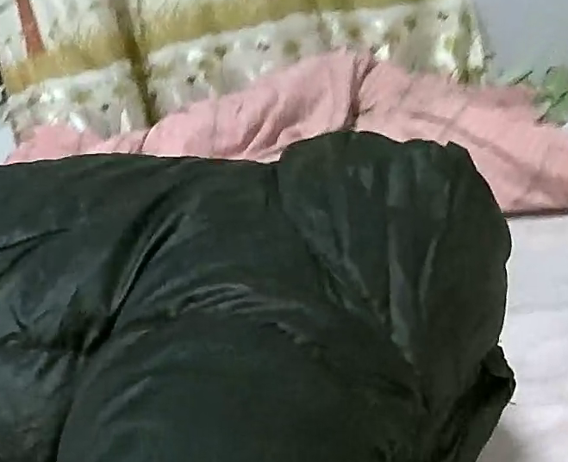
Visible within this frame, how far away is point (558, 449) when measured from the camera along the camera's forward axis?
254 mm

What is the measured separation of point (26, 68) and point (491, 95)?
113.5 cm

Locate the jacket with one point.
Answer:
[180, 353]

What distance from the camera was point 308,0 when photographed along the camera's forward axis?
121.2 cm

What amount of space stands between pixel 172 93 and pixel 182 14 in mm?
210

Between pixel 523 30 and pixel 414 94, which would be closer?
pixel 414 94

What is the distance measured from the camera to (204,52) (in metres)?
1.25

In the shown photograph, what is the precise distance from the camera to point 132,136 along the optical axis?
85.8 cm

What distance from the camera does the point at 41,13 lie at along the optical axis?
119.2cm

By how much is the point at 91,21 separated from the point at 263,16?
0.41 m

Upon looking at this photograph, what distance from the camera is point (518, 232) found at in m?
0.56

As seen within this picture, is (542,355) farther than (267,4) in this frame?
No

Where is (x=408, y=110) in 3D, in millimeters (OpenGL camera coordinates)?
(173, 171, -711)

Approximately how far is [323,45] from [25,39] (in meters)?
0.75

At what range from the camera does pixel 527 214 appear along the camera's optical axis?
0.60 metres

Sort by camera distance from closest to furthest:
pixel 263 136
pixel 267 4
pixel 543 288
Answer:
pixel 543 288 < pixel 263 136 < pixel 267 4

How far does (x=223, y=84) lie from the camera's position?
127.5 cm

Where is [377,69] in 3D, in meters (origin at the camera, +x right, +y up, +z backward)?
(0.170, 0.288, -0.895)
